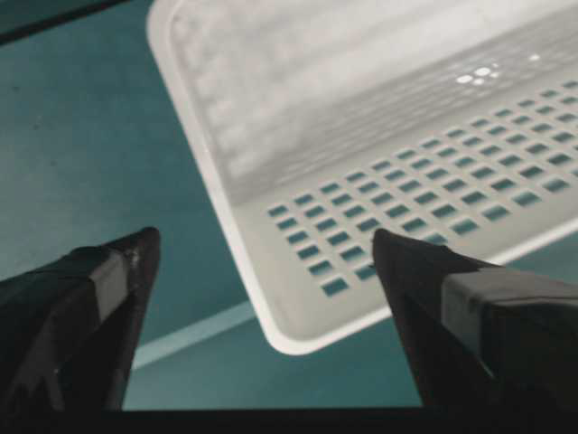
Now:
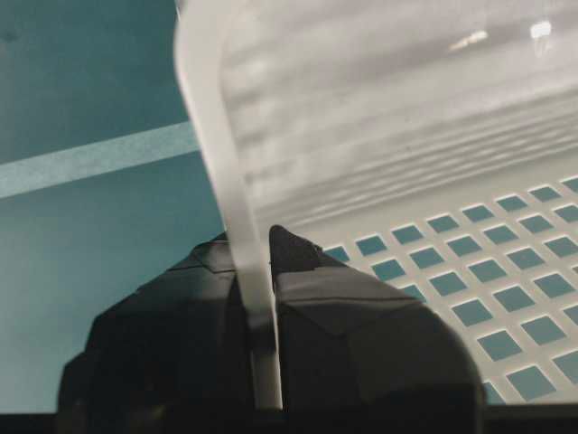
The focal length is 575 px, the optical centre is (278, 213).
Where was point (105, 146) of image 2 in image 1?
[227, 317]
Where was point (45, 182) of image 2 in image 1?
[194, 341]
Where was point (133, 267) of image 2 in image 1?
[246, 386]
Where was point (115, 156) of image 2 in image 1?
[233, 322]
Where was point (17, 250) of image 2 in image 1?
[179, 383]
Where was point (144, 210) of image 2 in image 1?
[251, 350]
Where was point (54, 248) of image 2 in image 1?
[199, 379]
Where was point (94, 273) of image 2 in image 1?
[223, 392]
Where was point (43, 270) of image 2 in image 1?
[193, 394]
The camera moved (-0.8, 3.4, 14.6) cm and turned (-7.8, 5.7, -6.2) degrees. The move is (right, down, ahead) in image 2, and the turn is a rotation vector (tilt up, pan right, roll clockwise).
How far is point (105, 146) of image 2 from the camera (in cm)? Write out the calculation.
In image 1: (227, 317)
Lens distortion: small
Without the rotation = (227, 317) rotated by (7.8, -5.7, 6.2) degrees = (163, 229)
Shift in y = 229 - 146 = 83 px
Pixels from centre = 229 - 213 = 16 px
Depth = (focal length × move down - pixels from centre × move ahead) / shift = (575 × 3.4 - 16 × 14.6) / 83 = (1955 - 233.6) / 83 = 1721.4 / 83 = 20.7 cm
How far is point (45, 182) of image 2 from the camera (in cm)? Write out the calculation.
In image 1: (194, 341)
Lens distortion: small
Without the rotation = (194, 341) rotated by (7.8, -5.7, 6.2) degrees = (128, 250)
Shift in x = 128 - 45 = 83 px
Pixels from centre = 128 - 278 = -150 px
Depth = (focal length × move right - pixels from centre × move ahead) / shift = (575 × (-0.8) - (-150) × 14.6) / 83 = (-460 - (-2190)) / 83 = 1730 / 83 = 20.8 cm
